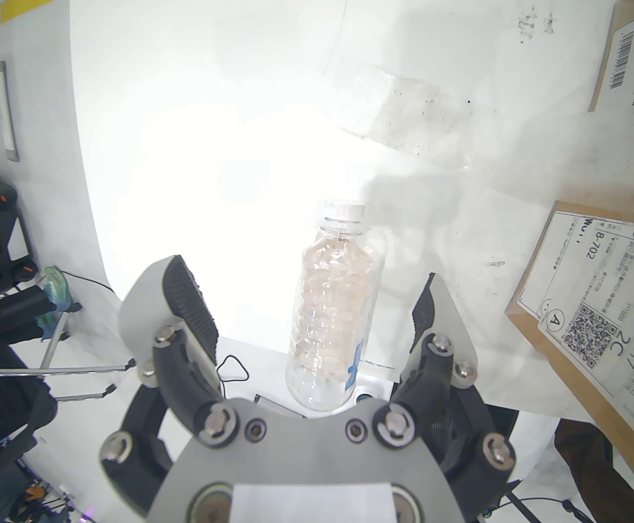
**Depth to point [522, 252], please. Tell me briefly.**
The depth of point [522, 252] is 18.1 centimeters.

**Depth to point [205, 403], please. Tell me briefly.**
The depth of point [205, 403] is 6.4 centimeters.

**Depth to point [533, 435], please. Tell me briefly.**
The depth of point [533, 435] is 57.0 centimeters.

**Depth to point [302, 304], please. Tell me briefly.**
The depth of point [302, 304] is 19.4 centimeters.

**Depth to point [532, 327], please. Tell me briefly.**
The depth of point [532, 327] is 16.3 centimeters.

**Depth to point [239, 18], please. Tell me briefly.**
The depth of point [239, 18] is 17.0 centimeters.

